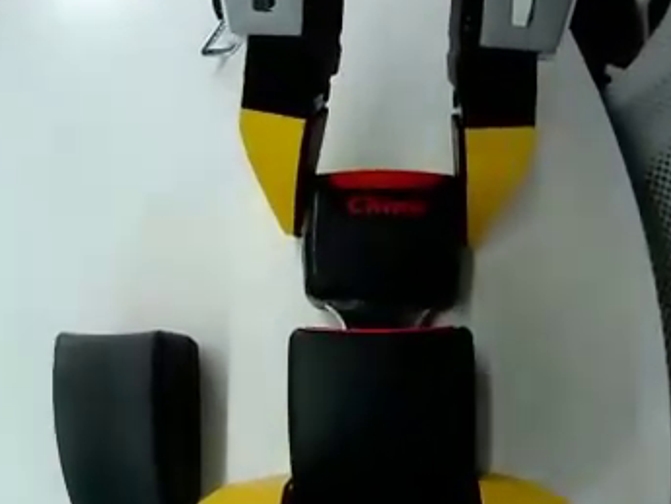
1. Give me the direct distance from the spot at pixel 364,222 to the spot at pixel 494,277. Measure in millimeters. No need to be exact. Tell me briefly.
Approximately 52 mm.
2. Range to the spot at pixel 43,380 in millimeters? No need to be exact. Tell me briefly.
Roughly 147 mm.
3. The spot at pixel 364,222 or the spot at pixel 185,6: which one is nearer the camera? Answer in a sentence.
The spot at pixel 364,222 is closer to the camera.
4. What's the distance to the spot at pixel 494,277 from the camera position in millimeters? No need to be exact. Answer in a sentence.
I'd say 140 mm.
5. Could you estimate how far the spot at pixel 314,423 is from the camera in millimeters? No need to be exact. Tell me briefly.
100 mm or so.
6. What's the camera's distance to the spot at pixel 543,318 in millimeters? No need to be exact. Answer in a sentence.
I'd say 132 mm.
